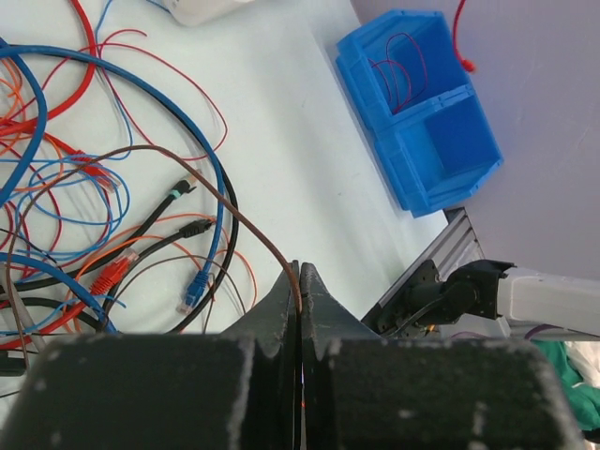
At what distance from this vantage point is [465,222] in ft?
2.56

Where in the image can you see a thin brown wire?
(246,224)

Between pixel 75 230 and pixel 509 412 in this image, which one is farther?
pixel 75 230

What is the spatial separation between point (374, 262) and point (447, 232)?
9.85 inches

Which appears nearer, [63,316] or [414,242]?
[63,316]

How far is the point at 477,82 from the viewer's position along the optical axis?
2.226ft

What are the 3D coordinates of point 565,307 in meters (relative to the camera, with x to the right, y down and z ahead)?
(0.296, 0.090, 0.409)

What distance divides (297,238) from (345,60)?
0.31 metres

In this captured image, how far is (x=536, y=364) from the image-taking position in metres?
0.03

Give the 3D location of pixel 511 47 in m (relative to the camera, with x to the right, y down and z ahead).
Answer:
(0.360, -0.312, 0.626)

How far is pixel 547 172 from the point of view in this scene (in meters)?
0.66

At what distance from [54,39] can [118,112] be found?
7.6 centimetres

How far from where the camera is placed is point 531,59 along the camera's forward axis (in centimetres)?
61.6

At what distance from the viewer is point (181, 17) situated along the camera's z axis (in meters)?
0.39

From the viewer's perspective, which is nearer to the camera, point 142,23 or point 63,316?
point 63,316

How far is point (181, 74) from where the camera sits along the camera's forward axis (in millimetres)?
399

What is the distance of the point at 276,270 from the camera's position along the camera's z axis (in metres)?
0.42

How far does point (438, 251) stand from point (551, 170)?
251 millimetres

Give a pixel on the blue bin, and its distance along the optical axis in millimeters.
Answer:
(441, 151), 753 millimeters
